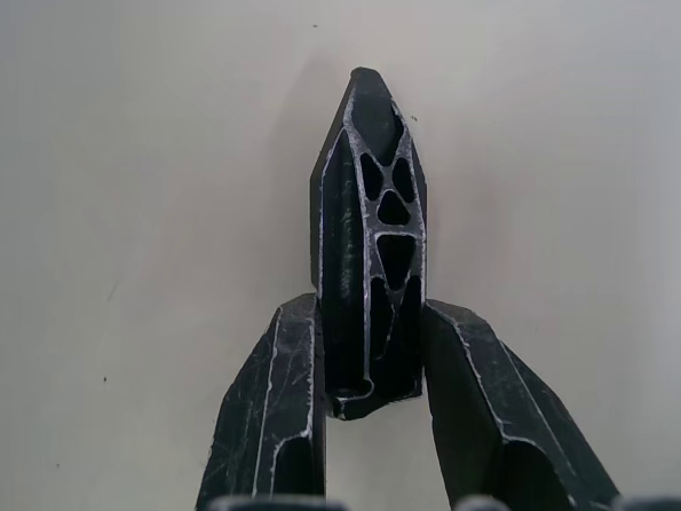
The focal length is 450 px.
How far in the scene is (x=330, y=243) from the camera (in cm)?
9.2

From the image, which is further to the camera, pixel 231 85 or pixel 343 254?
pixel 231 85

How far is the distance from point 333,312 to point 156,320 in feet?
0.152

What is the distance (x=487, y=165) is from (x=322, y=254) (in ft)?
0.161

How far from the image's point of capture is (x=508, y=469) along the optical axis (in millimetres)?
61

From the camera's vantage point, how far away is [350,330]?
0.089 metres

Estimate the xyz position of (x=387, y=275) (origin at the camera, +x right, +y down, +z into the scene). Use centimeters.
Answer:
(0.9, 0.4, 9.0)

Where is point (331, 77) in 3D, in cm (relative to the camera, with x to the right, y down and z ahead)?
(-0.2, -4.5, 11.5)

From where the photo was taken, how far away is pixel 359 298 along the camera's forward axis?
0.089 metres

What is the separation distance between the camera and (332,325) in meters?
0.090

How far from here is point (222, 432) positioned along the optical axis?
6.1cm

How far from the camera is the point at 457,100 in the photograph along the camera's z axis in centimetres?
11.4

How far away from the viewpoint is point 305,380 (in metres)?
0.065

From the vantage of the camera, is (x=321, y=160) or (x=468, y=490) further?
(x=321, y=160)

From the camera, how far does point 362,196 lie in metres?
0.089

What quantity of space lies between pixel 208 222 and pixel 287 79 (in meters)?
0.041

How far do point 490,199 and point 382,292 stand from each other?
0.040 meters

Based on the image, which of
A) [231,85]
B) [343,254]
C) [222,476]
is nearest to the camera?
[222,476]

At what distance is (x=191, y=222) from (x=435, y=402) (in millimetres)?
70

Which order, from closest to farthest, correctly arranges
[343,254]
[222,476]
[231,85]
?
[222,476], [343,254], [231,85]

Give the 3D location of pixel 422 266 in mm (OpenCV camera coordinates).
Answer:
(17, 2, 92)

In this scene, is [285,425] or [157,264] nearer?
[285,425]
